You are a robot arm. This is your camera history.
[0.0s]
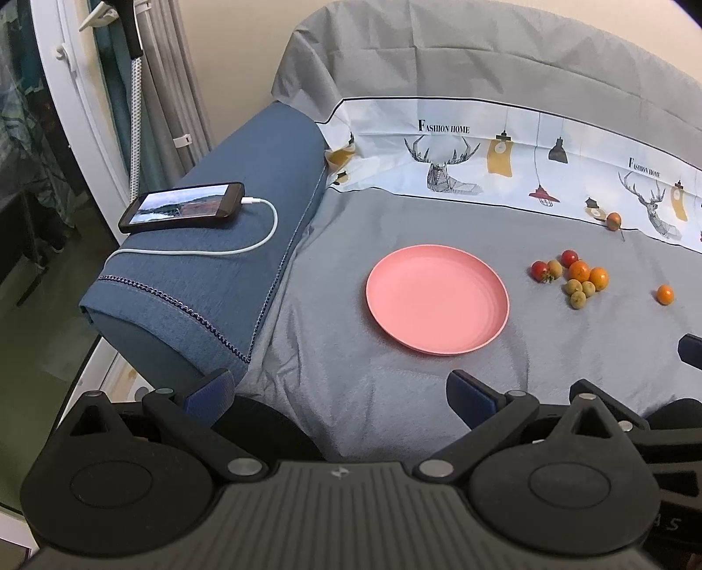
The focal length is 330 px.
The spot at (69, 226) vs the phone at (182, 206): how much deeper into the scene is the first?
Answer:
I'd say 1020 mm.
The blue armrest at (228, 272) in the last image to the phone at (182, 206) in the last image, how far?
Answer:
Best guess: 107 mm.
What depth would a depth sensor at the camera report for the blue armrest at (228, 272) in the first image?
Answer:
Roughly 331 mm from the viewpoint.
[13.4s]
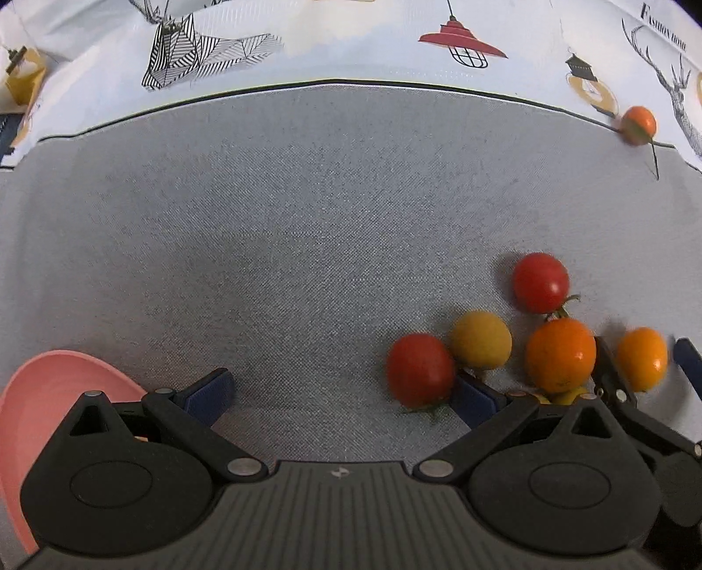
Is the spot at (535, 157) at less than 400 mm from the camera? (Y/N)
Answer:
Y
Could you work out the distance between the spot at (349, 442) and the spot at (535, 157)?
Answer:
Approximately 203 mm.
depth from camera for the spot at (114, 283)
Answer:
It's roughly 155 mm from the lens.
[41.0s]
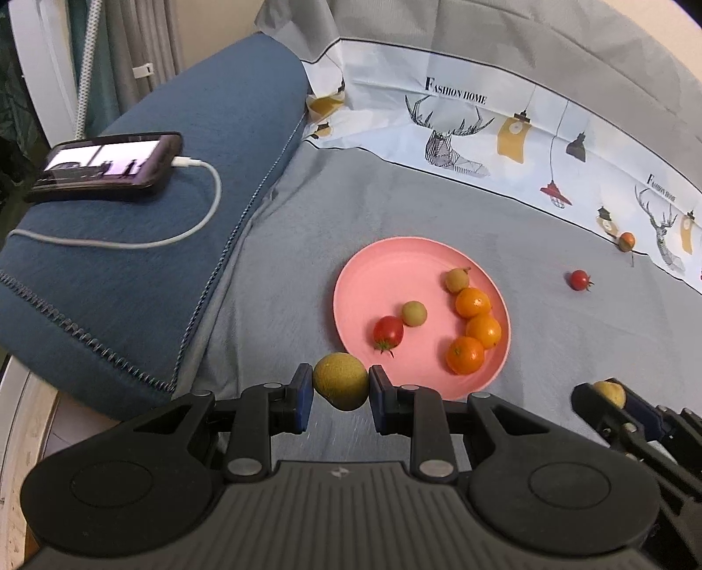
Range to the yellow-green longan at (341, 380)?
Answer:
Close to 130 mm.
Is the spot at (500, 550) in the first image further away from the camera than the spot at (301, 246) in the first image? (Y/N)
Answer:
N
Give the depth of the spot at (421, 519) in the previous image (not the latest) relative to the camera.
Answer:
Estimated at 45 mm.
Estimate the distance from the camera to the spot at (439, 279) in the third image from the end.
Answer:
Around 459 mm.
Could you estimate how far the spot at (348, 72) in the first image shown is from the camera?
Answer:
It's about 605 mm away.
